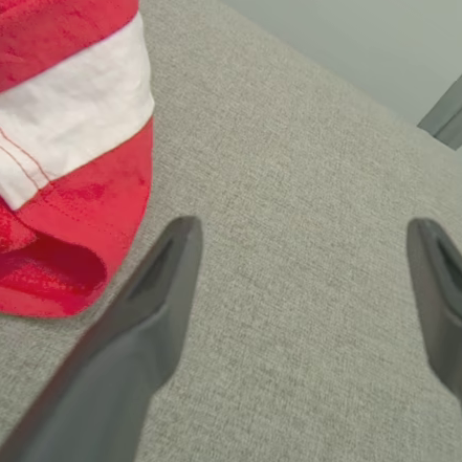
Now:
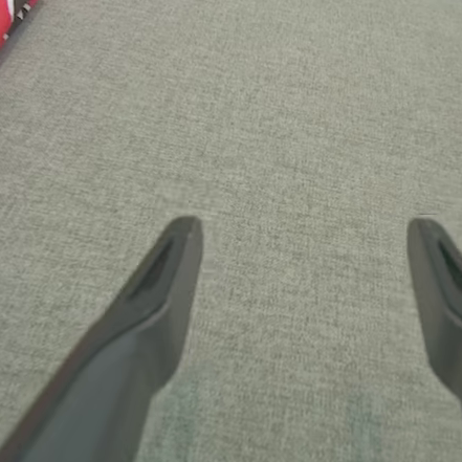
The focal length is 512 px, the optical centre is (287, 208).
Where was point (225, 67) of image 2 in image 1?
[214, 169]
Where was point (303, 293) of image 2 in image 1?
[228, 398]
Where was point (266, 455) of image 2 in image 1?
out of view
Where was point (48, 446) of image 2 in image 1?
on the gripper
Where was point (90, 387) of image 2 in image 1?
on the gripper
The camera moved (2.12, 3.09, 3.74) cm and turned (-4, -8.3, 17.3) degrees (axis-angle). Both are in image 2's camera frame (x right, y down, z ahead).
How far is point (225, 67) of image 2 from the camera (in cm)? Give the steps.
In image 1: (214, 169)
Lens distortion: small
Corrected for the turn = (214, 169) rotated by (4, 8.3, -17.3) degrees = (274, 146)
Shift in y = 146 - 67 = 79 px
Pixels from centre = 146 - 208 = -62 px
Depth = (focal length * move down - pixels from centre * move ahead) / shift = (512 * 3.09 - (-62) * 3.74) / 79 = (1582.08 - (-231.88)) / 79 = 1813.96 / 79 = 23.0 cm
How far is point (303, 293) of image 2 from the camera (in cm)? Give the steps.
In image 1: (228, 398)
Lens distortion: small
Corrected for the turn = (228, 398) rotated by (4, 8.3, -17.3) degrees = (354, 357)
Shift in y = 357 - 293 = 64 px
Pixels from centre = 357 - 208 = 149 px
Depth = (focal length * move down - pixels from centre * move ahead) / shift = (512 * 3.09 - 149 * 3.74) / 64 = (1582.08 - 557.26) / 64 = 1024.82 / 64 = 16.0 cm
